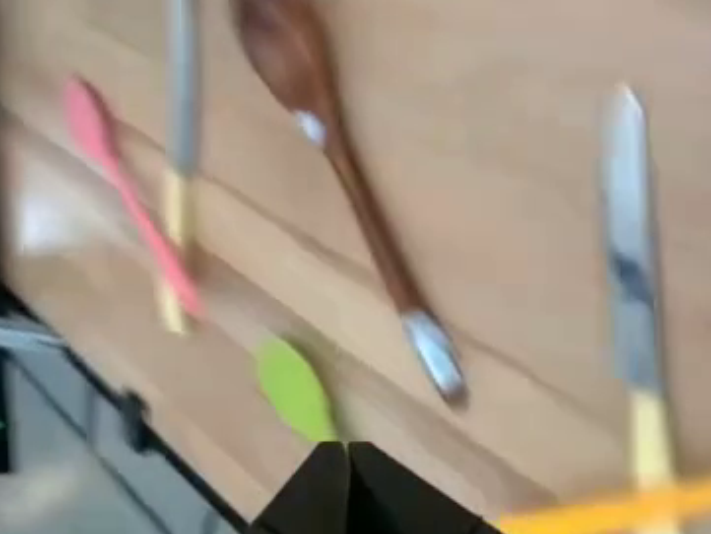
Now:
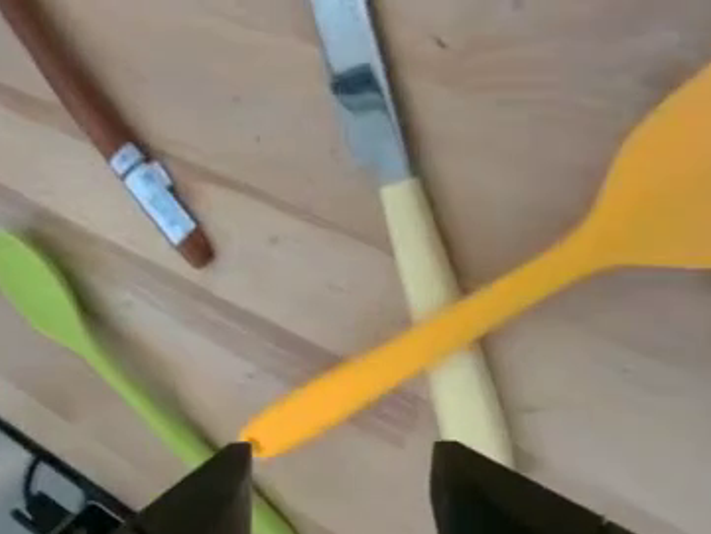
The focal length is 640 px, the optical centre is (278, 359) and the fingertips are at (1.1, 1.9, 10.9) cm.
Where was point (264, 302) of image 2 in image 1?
[501, 445]
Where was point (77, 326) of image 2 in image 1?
[325, 426]
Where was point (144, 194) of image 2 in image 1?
[425, 347]
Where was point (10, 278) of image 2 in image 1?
[274, 379]
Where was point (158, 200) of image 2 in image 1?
[435, 354]
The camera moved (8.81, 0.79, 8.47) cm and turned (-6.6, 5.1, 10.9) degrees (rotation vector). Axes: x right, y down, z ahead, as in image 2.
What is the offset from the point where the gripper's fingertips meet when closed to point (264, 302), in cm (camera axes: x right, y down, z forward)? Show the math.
In image 1: (501, 445)
Lens distortion: small
Without the rotation = (501, 445) rotated by (6.6, -5.1, -10.9) degrees = (443, 333)
Disparity in x = 443 - 264 = 179 px
Pixels from centre = 443 - 278 = 165 px
Depth = (focal length * move right - pixels from centre * move ahead) / disparity = (640 * 8.81 - 165 * 8.47) / 179 = (5638.4 - 1397.55) / 179 = 4240.85 / 179 = 23.7 cm
Right of the camera = (x - centre x) * depth / focal length = (264 - 278) * 23.7 / 640 = -0.5 cm
Down from the camera = (y - centre y) * depth / focal length = (302 - 359) * 23.7 / 640 = -2.1 cm
From the fingertips = (right, down, depth) - fingertips = (-0.5, -2.1, 23.7) - (1.1, 1.9, 10.9) = (-1.6, -4.0, 12.8) cm
Between the fingers? no
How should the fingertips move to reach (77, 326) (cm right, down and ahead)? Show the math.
In image 1: (325, 426)
Lens distortion: small
Without the rotation = (325, 426) rotated by (6.6, -5.1, -10.9) degrees = (273, 348)
Disparity in x = 273 - 77 = 196 px
Pixels from centre = 273 - 278 = -5 px
Depth = (focal length * move right - pixels from centre * move ahead) / disparity = (640 * 8.81 - (-5) * 8.47) / 196 = (5638.4 - (-42.35)) / 196 = 5680.75 / 196 = 29.0 cm
Right of the camera = (x - centre x) * depth / focal length = (77 - 278) * 29.0 / 640 = -9.1 cm
Down from the camera = (y - centre y) * depth / focal length = (326 - 359) * 29.0 / 640 = -1.5 cm
From the fingertips = (right, down, depth) - fingertips = (-9.1, -1.5, 29.0) - (1.1, 1.9, 10.9) = (-10.2, -3.4, 18.1) cm
Between the fingers? no
